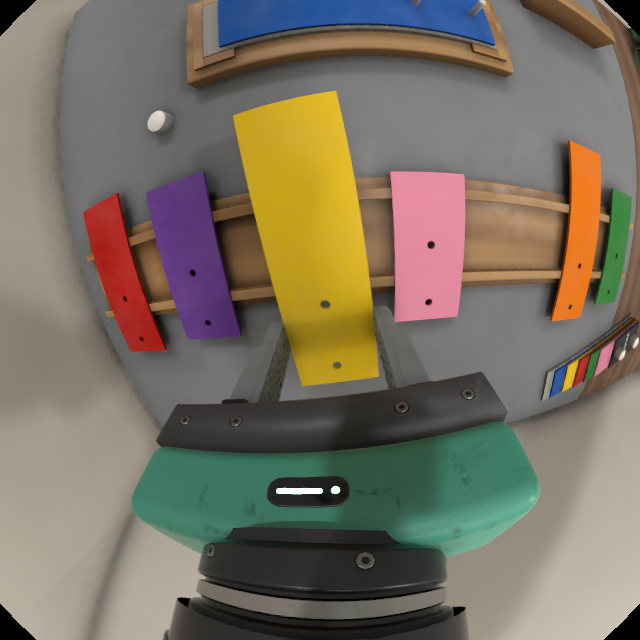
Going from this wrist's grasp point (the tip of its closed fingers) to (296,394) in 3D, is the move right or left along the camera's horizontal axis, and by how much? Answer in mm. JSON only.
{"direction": "left", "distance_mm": 31}

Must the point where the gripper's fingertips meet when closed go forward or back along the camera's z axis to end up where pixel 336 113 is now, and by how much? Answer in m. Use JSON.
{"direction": "back", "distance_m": 0.065}

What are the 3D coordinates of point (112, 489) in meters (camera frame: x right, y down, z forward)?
(-0.263, 0.215, 0.200)

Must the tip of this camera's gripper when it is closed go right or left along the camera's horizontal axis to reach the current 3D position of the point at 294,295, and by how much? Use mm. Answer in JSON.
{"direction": "left", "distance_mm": 22}

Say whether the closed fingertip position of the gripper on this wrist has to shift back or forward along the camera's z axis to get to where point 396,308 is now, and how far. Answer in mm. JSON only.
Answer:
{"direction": "forward", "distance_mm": 26}

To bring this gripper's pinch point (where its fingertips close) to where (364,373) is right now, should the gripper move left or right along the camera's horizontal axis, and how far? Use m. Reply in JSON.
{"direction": "right", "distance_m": 0.024}

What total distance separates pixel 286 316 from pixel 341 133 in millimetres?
108

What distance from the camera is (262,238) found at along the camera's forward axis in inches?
5.23

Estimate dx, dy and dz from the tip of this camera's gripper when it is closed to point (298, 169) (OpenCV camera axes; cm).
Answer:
(-1.8, -8.1, -5.0)

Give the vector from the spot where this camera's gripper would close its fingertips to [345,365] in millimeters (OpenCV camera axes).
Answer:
(10, 26, 6)

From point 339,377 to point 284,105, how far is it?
17.0cm

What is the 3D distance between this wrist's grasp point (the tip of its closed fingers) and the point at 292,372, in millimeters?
98

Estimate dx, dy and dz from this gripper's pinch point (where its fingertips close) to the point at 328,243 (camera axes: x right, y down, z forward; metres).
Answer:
(-0.002, -0.045, -0.032)

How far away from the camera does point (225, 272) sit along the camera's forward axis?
0.194 metres

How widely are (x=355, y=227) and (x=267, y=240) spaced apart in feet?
0.156

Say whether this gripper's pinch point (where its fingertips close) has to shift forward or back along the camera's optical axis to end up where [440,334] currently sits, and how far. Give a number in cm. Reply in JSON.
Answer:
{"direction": "forward", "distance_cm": 5.2}

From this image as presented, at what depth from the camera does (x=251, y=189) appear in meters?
0.120

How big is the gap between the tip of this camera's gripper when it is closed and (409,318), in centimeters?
7.0

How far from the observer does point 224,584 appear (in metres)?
0.028

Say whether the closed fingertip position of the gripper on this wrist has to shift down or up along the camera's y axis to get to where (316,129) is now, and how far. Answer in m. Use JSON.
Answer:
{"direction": "up", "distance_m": 0.100}
